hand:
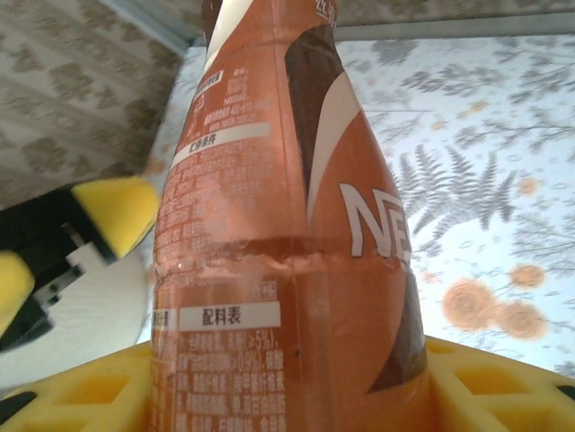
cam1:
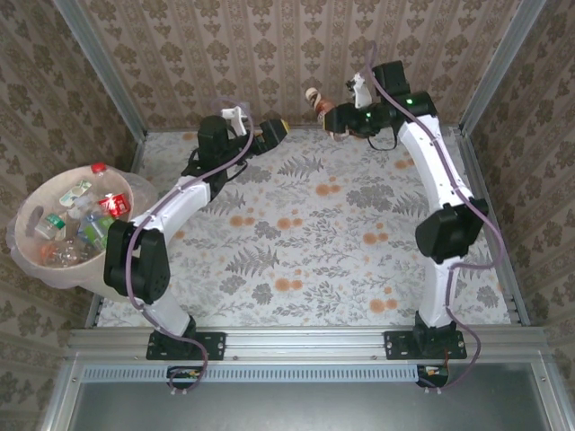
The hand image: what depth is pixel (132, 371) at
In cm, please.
The distance from the camera to pixel (132, 371) is 7.0 cm.
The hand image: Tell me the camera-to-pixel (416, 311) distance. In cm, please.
Pixel (416, 311) has a depth from the camera of 6.8 cm.
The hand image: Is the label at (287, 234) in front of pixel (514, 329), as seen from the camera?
Yes.
